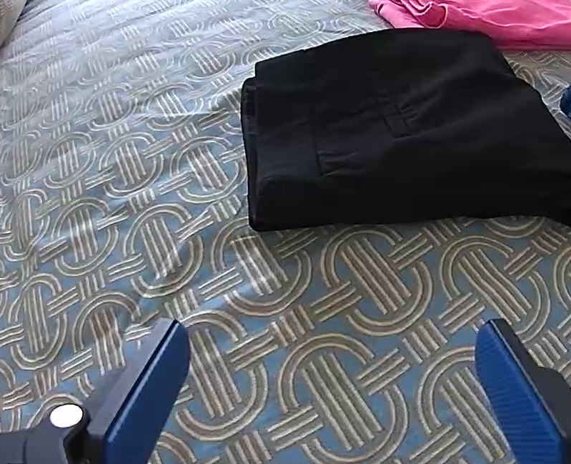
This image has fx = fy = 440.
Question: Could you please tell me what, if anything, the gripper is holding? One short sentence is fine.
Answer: The gripper isn't holding anything.

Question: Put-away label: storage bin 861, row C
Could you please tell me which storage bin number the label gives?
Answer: Bin 861

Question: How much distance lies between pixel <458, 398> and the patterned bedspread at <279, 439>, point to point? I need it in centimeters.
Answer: 10.4 centimetres.

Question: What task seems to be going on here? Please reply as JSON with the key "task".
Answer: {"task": "folding or sorting clothes"}

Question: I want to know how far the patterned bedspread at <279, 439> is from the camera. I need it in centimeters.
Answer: 22.6 centimetres.

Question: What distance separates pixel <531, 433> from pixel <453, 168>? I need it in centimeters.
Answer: 22.9 centimetres.

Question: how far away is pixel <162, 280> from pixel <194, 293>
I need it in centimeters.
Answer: 2.8 centimetres.

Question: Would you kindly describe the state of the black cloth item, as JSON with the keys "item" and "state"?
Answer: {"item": "black cloth item", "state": "folded"}

